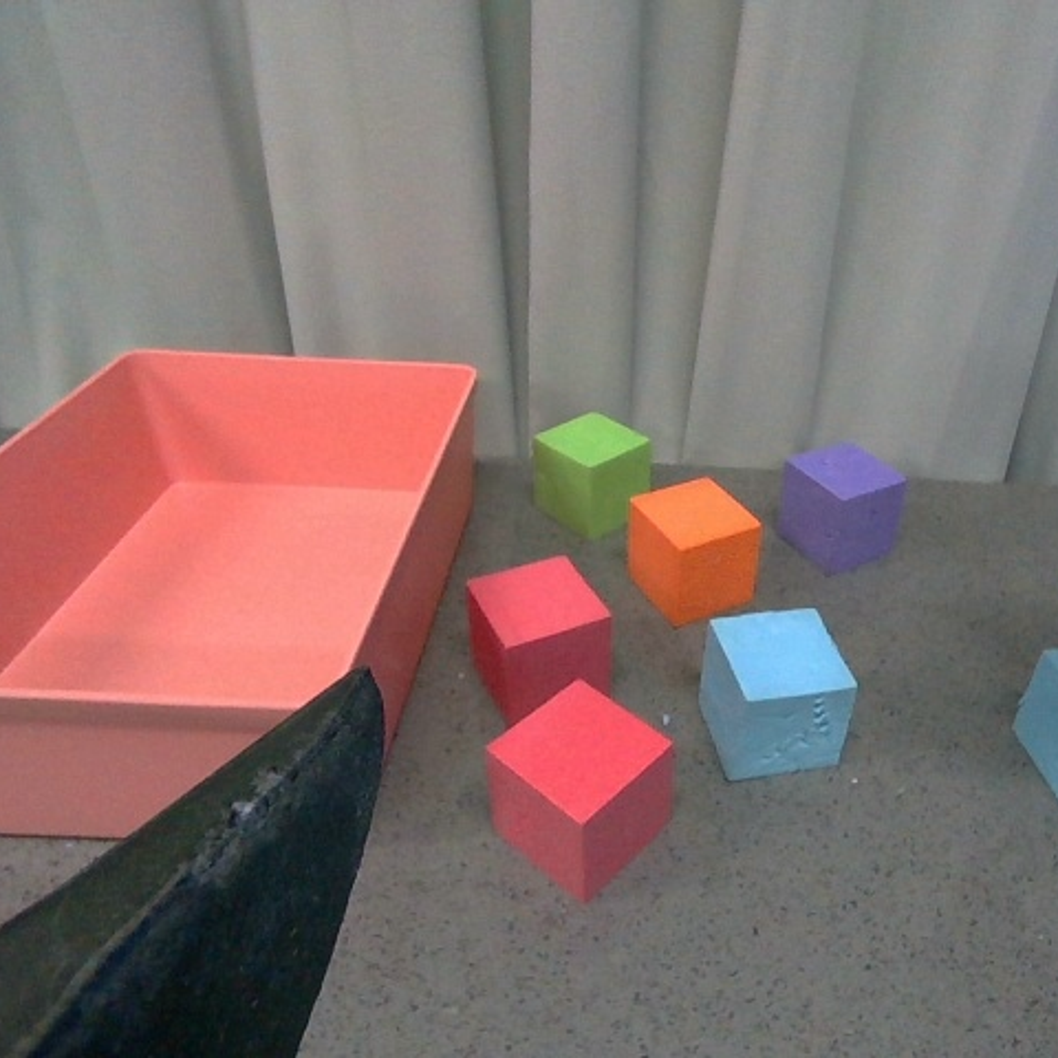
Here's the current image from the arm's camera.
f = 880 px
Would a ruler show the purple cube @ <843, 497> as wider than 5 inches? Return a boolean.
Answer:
False
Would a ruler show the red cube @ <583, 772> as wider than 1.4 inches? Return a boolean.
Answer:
True
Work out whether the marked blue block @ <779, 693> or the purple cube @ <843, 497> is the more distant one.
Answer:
The purple cube
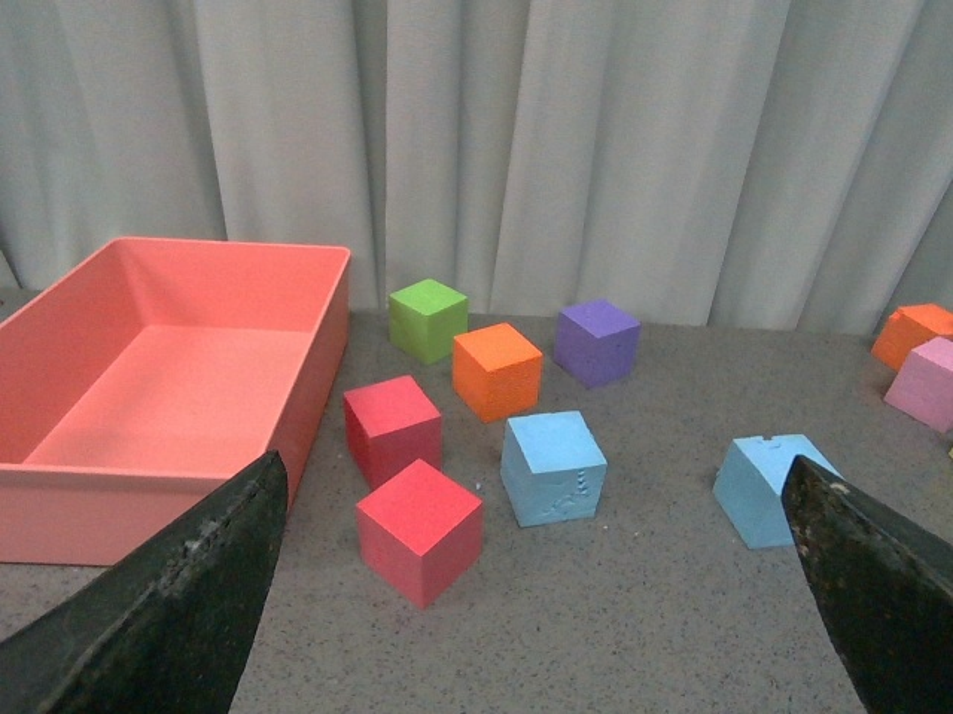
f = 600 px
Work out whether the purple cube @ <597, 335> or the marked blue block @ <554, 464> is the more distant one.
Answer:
The purple cube
